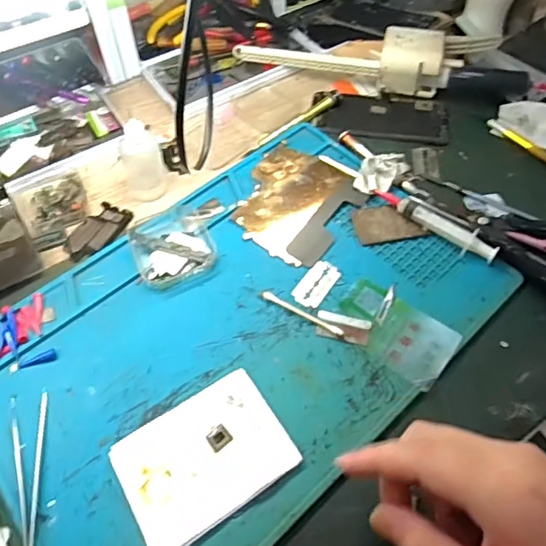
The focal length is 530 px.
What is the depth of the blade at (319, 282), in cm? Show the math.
Edges: (331, 264), (300, 305)
Real size ≈ 4.1 cm
Size in pixels = √((331 - 300)² + (305 - 264)²) = 51 px
Distance from the camera = focal length × real size / size in pixels = 530 × 4.1 / 51 = 42.6 cm
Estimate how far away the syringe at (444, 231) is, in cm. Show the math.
Edges: (375, 190), (495, 258)
Real size ≈ 11.6 cm
Size in pixels = √((495 - 375)² + (258 - 190)²) = 138 px
Distance from the camera = focal length × real size / size in pixels = 530 × 11.6 / 138 = 44.6 cm
